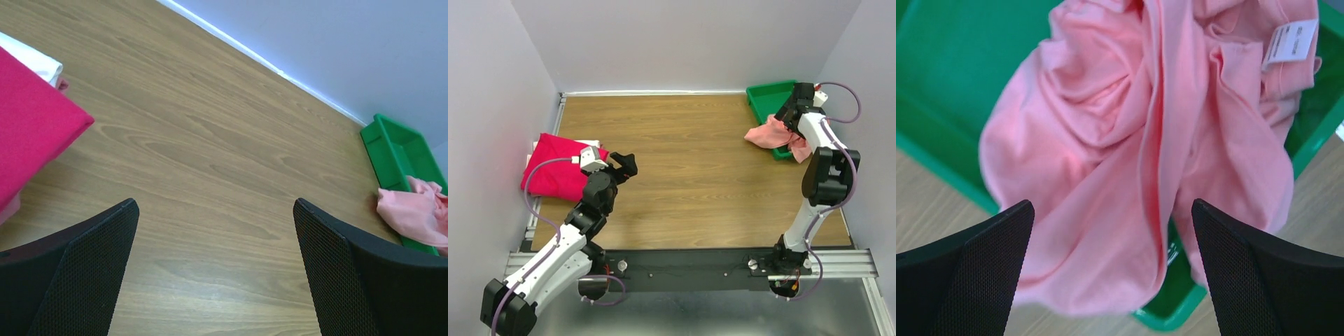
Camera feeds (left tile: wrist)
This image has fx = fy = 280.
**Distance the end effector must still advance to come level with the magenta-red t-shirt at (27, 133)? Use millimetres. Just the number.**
71

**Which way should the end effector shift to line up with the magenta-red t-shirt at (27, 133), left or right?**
left

